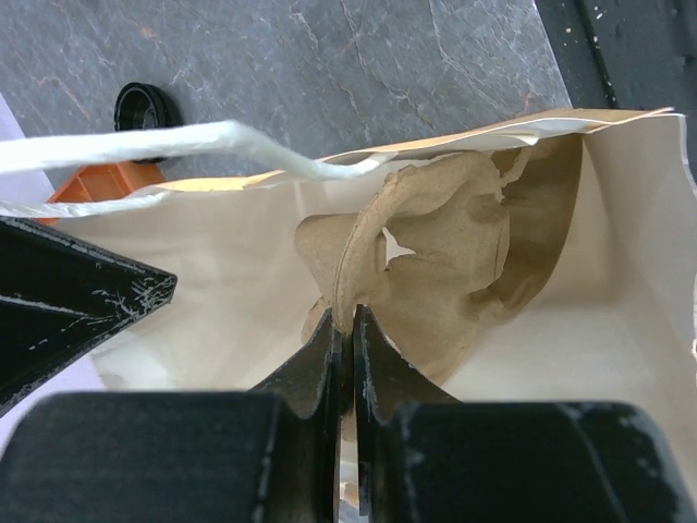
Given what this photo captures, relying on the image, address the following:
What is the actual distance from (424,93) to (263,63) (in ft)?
0.57

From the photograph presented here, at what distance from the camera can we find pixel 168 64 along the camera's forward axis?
48.4 cm

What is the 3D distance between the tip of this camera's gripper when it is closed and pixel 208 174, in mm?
422

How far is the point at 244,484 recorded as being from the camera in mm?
30

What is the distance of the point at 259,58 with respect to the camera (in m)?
0.43

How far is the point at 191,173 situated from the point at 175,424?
541 millimetres

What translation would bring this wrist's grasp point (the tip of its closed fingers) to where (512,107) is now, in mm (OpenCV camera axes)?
(128, -143, 191)

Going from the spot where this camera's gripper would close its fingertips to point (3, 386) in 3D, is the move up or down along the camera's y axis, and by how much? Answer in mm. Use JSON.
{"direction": "down", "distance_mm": 20}

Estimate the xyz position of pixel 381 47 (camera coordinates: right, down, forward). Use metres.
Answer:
(0.023, -0.188, 0.370)

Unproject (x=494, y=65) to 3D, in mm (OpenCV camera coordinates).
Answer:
(111, -156, 336)

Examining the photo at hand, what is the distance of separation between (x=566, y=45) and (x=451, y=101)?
92 mm

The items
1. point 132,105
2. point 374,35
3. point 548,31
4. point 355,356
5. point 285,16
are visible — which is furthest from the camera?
point 132,105

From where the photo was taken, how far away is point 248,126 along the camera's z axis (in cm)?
46.1

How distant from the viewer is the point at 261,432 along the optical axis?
3.2 cm

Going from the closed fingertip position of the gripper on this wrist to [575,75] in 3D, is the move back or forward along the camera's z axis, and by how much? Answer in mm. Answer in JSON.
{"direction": "forward", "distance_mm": 166}

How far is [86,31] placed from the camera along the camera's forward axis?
52.3cm

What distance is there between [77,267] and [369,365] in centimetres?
12.2

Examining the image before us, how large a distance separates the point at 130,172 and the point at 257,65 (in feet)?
0.70

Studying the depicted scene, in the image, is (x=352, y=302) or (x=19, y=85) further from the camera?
(x=19, y=85)

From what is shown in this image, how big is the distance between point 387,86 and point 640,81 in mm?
193

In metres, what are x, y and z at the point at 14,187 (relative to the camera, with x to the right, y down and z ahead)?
(-0.517, -0.114, 0.642)

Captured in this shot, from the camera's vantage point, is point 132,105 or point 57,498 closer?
point 57,498

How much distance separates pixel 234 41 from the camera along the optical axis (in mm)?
434

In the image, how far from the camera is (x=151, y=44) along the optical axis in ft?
1.59

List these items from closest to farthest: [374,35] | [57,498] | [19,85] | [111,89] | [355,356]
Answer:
[57,498] < [355,356] < [374,35] < [111,89] < [19,85]

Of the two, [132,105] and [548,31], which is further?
[132,105]

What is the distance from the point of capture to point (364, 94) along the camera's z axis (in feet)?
1.28
